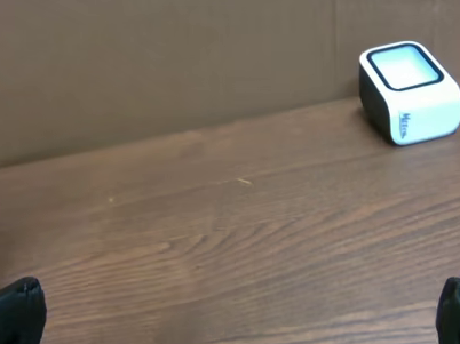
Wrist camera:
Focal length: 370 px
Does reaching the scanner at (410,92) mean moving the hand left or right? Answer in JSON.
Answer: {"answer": "right"}
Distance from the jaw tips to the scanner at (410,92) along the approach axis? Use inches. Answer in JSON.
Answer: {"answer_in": 14.3}
